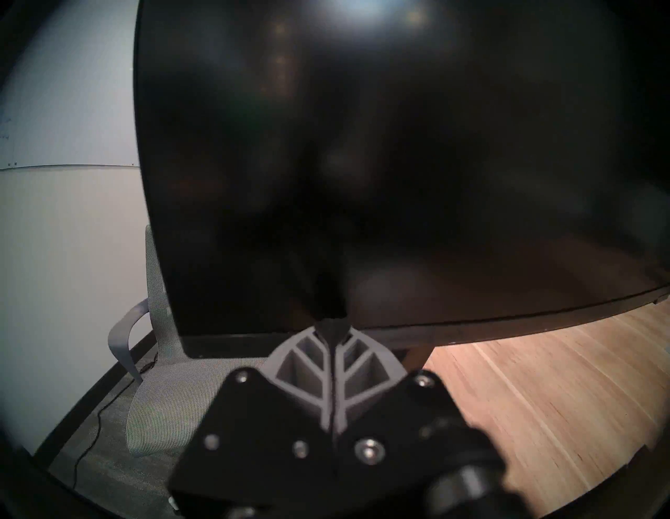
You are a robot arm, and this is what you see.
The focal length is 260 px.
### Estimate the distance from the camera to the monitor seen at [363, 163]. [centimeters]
roughly 9.6 centimeters

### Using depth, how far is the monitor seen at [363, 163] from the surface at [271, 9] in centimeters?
roughly 6.3 centimeters

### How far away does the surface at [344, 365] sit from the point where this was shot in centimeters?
roughly 9.3 centimeters

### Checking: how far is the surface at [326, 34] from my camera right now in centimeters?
roughly 7.6 centimeters

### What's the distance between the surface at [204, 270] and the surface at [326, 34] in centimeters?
roughly 10.1 centimeters

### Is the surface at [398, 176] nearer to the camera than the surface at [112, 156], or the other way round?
the surface at [398, 176]

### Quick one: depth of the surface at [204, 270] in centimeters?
roughly 10.5 centimeters

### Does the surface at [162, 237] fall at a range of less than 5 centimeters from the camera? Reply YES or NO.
NO

